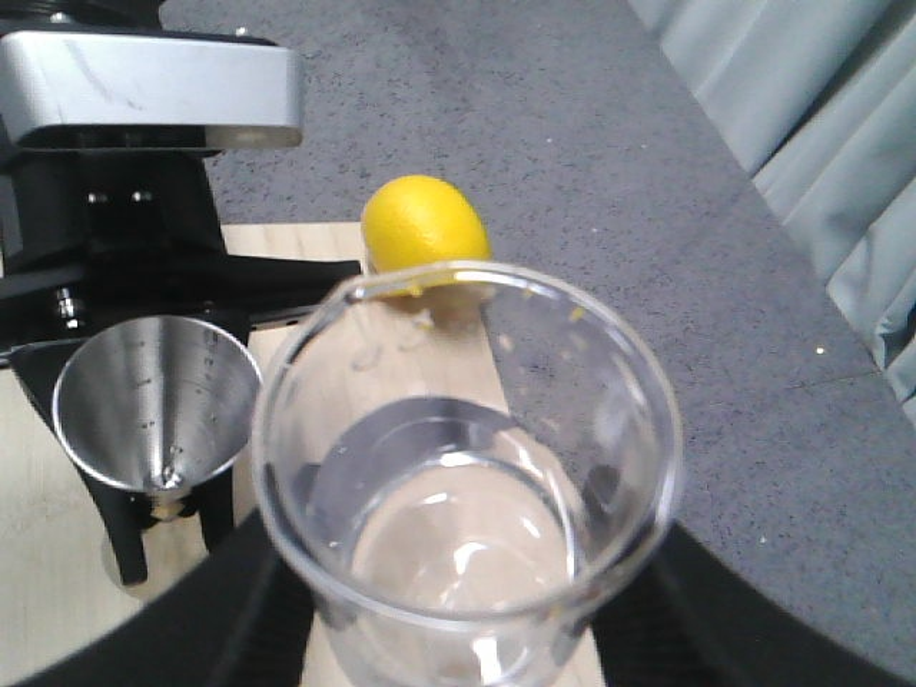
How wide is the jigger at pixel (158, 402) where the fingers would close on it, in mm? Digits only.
47
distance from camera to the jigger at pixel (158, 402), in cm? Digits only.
18.4
